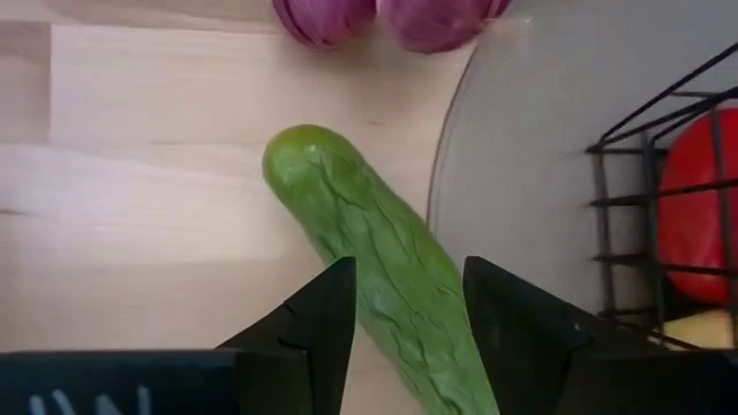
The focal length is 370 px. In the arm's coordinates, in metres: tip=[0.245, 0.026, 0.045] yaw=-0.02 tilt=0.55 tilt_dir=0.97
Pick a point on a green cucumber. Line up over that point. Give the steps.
Green cucumber: pixel (360, 223)
Where the gripper would land: (384, 272)
Gap right in the picture ~ -0.008 m
Gap up in the picture ~ 0.017 m
Picture right, in the arm's axes = (cos(yaw), sin(yaw)) = (cos(-0.02), sin(-0.02)) = (1.000, -0.020)
Picture up, in the arm's axes = (-sin(yaw), cos(yaw)) = (0.020, 1.000)
Move = gap right * picture right + gap up * picture up = -0.008 * (1.000, -0.020) + 0.017 * (0.020, 1.000) = (-0.008, 0.017) m
Target = tip + move = (0.245, 0.026) + (-0.008, 0.017) = (0.237, 0.043) m
Length of the move = sqrt((-0.008)**2 + 0.017**2) = 0.019 m
Lined up already (within 0.02 m)? 0.019 < 0.02, so yes
